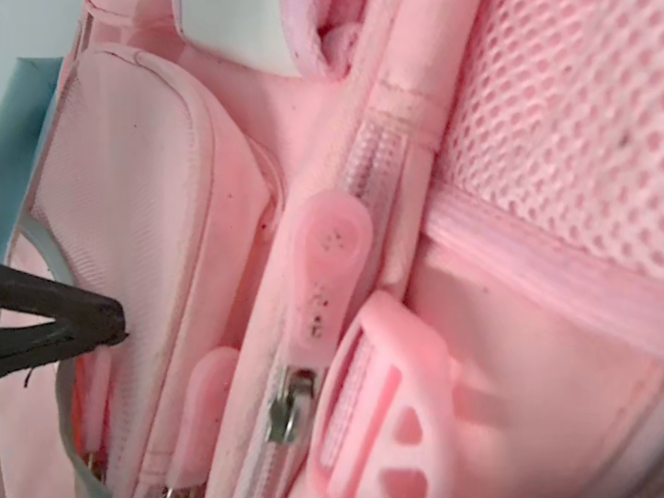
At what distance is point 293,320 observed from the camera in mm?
108

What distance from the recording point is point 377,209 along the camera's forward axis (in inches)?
4.03

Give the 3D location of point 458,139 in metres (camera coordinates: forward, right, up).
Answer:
(0.097, 0.021, 0.017)

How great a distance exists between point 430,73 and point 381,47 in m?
0.012

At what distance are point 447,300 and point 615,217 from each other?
0.032 m

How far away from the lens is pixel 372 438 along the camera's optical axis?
9.2 centimetres

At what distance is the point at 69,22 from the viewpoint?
75.3 cm

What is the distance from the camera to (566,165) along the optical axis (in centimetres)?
7.8

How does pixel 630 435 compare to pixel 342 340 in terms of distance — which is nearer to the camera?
pixel 630 435

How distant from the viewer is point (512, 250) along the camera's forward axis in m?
0.085

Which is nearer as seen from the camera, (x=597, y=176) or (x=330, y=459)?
(x=597, y=176)

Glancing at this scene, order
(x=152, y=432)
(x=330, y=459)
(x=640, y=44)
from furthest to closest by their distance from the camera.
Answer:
(x=152, y=432), (x=330, y=459), (x=640, y=44)

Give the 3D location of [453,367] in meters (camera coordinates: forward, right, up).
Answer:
(0.093, 0.019, -0.017)

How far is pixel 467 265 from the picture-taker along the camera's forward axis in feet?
0.308

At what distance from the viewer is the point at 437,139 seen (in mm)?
99

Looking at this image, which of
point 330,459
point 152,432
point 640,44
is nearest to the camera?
point 640,44

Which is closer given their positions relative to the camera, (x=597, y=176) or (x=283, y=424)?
(x=597, y=176)

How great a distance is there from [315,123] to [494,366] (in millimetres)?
64

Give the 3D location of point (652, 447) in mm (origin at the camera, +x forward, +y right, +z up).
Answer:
(76, 42, -24)

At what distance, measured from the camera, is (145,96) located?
0.188m

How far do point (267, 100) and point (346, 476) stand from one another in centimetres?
9.3
